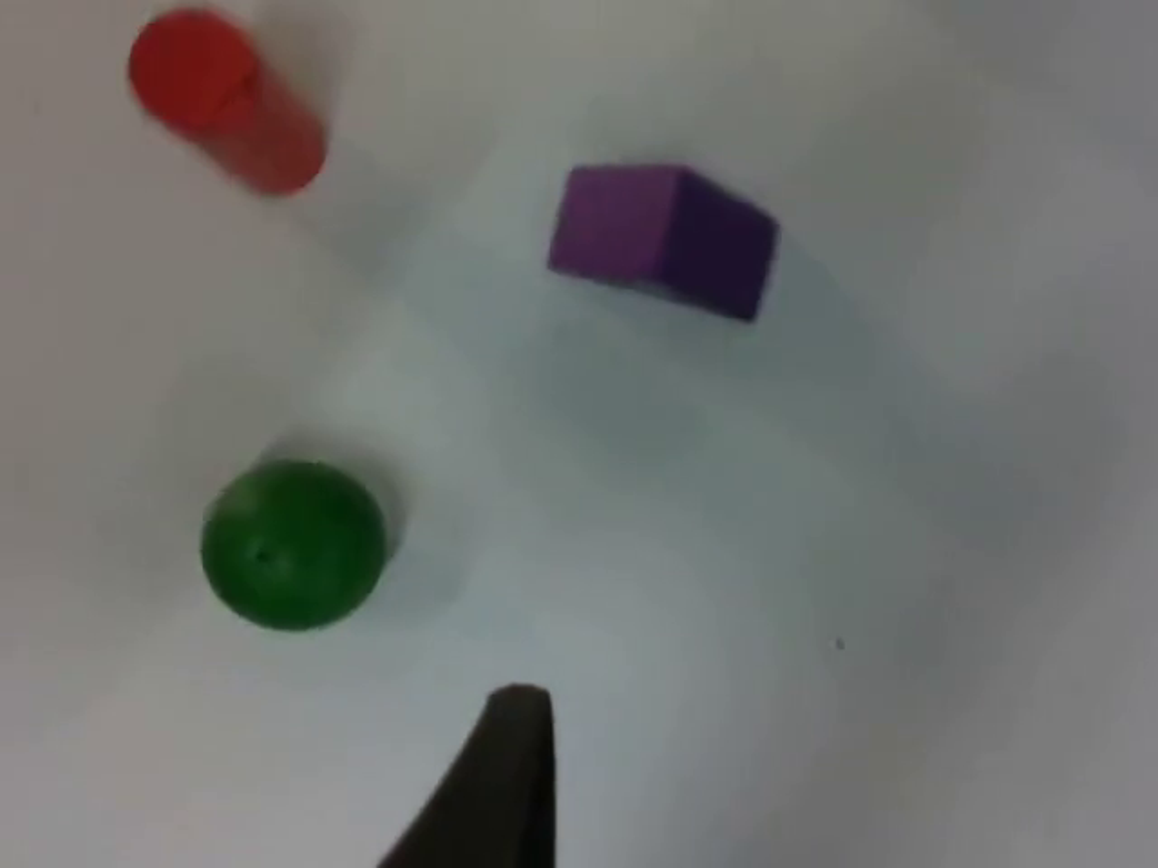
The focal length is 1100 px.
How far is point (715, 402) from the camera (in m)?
0.30
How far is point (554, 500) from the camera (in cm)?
29.7
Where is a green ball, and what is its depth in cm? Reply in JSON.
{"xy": [295, 547], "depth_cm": 25.9}
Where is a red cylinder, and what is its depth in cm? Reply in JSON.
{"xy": [199, 73], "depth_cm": 24.2}
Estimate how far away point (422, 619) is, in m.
0.30
